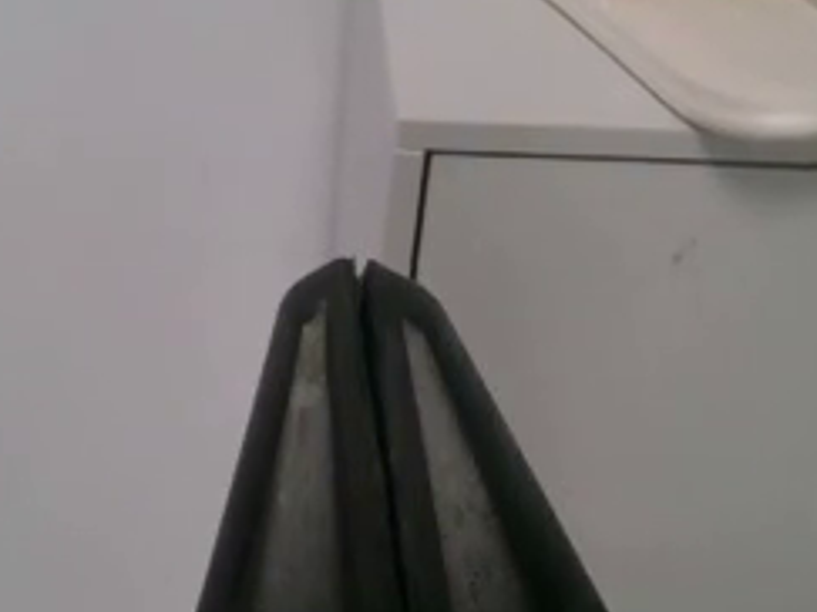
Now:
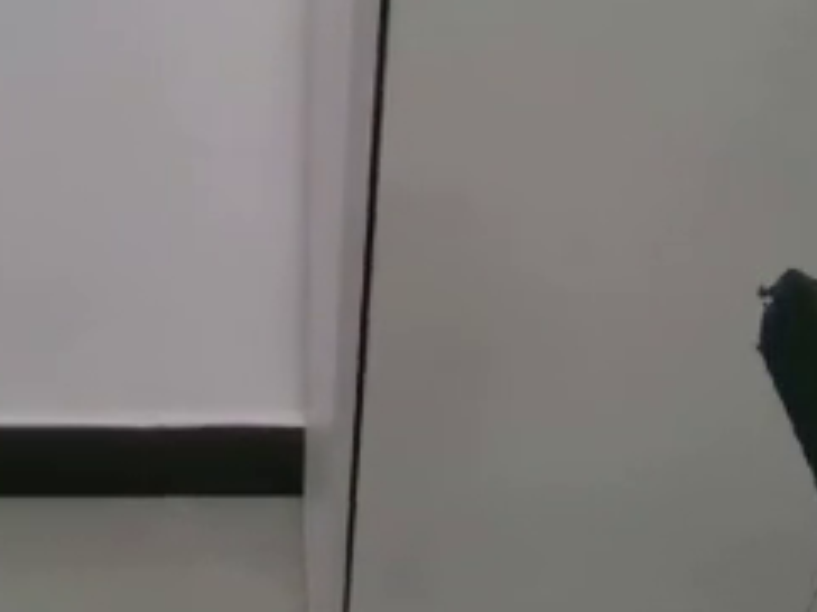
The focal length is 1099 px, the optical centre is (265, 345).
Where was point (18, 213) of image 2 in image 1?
[62, 527]
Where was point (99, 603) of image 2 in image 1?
out of view
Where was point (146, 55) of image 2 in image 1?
[179, 430]
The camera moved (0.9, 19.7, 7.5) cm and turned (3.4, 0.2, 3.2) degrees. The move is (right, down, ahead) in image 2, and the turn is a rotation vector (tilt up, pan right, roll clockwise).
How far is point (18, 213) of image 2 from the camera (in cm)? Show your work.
Match in image 1: (62, 527)
Lens distortion: small
Without the rotation = (62, 527) rotated by (-3.4, -0.2, -3.2) degrees = (68, 606)
Shift in y = 606 − 213 = 393 px
Pixels from centre = 606 − 345 = 261 px
Depth = (focal length × move down − pixels from centre × move ahead) / shift = (1099 × 19.7 − 261 × 7.5) / 393 = (21650.3 − 1957.5) / 393 = 19692.8 / 393 = 50.1 cm
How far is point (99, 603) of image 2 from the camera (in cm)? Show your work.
Match in image 1: out of view, so can't triangulate
Depth ≈ 54.5 cm
